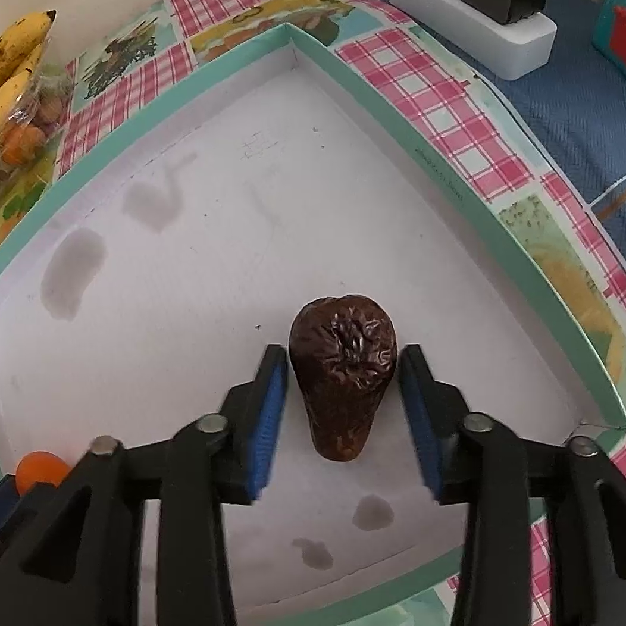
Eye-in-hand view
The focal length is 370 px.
Input: If a tape measure were stretched from the power strip to the dark brown wrinkled fruit at (343, 388), which way would it unroll in the image, left or right?
Output: Left
Input: Suppose the arm on whichever side of the frame is closer handles the power strip. Is that the left-side arm?
Output: No
Input: Moving straight at a fixed speed, which of the dark brown wrinkled fruit at (343, 388) or the power strip would take the camera more seconds to touch?
Output: The power strip
Input: With a depth crop keeping only points farther than some threshold, which of the power strip or the dark brown wrinkled fruit at (343, 388) could be kept while the other is removed?
Output: The power strip
